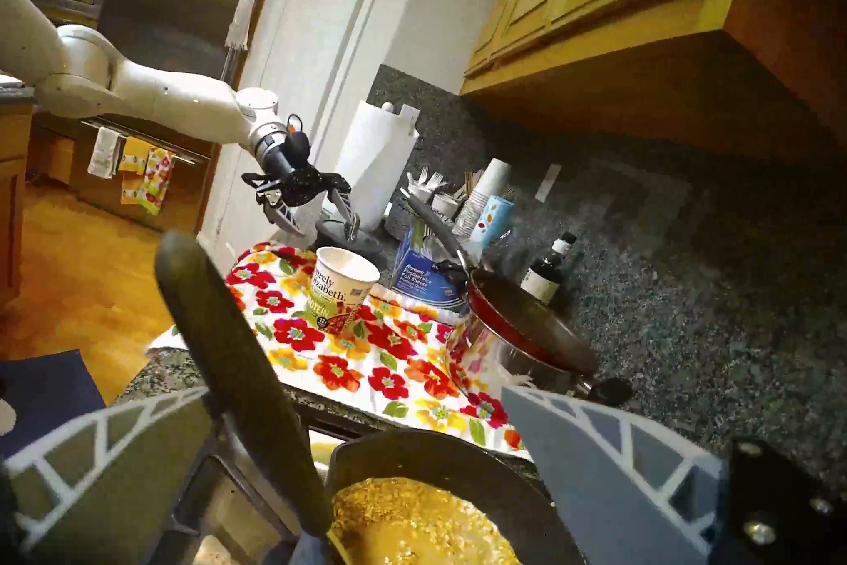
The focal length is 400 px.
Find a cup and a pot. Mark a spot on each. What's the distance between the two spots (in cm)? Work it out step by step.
Cup: at (343, 278), depth ≈ 50.9 cm
Pot: at (513, 341), depth ≈ 47.5 cm
Gap across the image ≈ 21.8 cm
Depth gap = 50.9 − 47.5 = 3.4 cm
Distance = √(gap across the image² + depth gap²) = √(21.8² + 3.4²) = 22.1 cm
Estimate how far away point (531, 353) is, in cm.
46.7
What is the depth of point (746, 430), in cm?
36.7
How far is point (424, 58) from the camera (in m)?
1.448
